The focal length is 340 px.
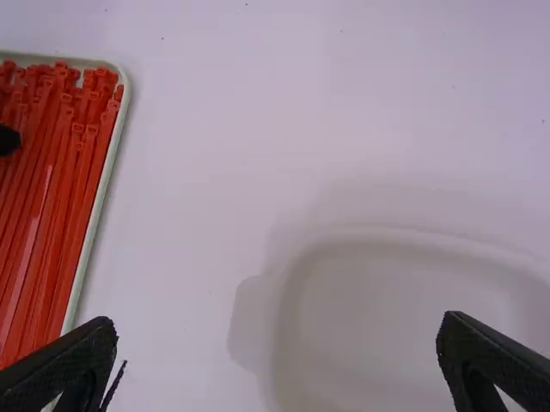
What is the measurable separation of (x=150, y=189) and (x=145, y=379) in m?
0.15

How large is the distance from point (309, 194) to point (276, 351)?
0.12 m

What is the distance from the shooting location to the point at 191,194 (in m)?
0.28

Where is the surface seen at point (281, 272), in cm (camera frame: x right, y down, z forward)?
(0.4, 4.1, 22.2)

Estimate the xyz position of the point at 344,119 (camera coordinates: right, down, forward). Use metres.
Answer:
(0.057, -0.076, 0.282)

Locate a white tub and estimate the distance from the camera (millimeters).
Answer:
(404, 258), 250 millimeters

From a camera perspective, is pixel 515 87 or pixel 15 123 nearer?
pixel 515 87

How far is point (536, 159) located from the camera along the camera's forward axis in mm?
258

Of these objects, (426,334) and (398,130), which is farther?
(398,130)

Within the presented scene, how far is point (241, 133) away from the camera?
28.9cm

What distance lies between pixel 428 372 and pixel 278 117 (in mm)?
227

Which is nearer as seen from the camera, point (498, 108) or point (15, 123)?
point (498, 108)

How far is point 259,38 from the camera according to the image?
30.6cm

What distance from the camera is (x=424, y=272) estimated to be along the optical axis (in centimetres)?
24.9

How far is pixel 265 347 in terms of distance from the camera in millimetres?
214

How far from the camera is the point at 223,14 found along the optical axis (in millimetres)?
315

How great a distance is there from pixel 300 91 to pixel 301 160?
2.47 inches

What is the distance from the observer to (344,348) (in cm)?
24.5
